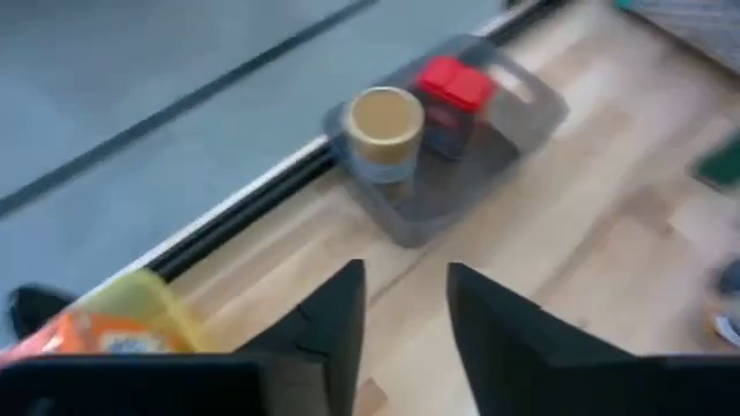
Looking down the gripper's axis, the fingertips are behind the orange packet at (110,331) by 10.4 centimeters.
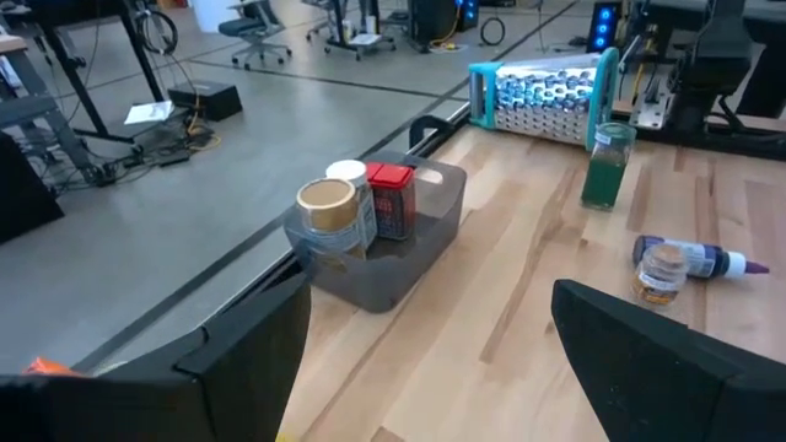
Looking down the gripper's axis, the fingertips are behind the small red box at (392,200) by 30.4 centimeters.
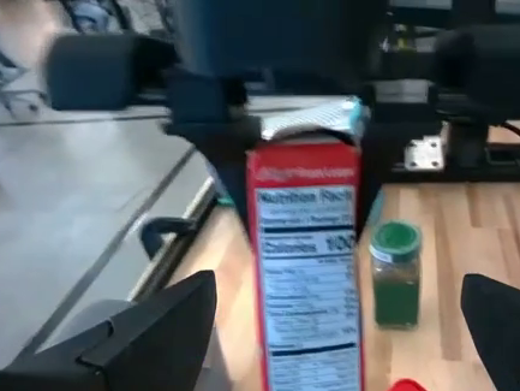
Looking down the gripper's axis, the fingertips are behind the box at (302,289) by 3.1 centimeters.
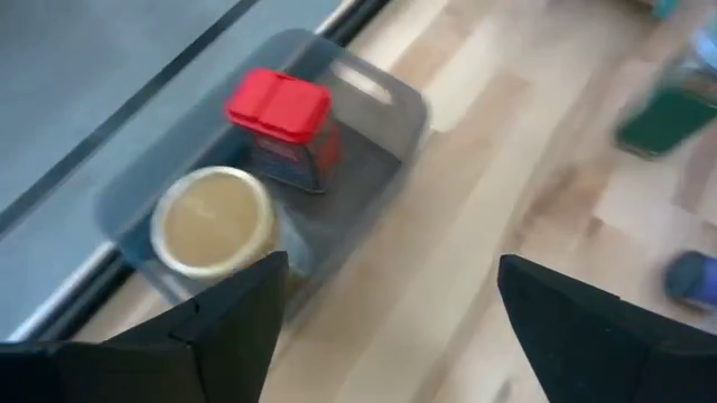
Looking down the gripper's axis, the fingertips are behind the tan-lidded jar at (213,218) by 7.6 centimeters.
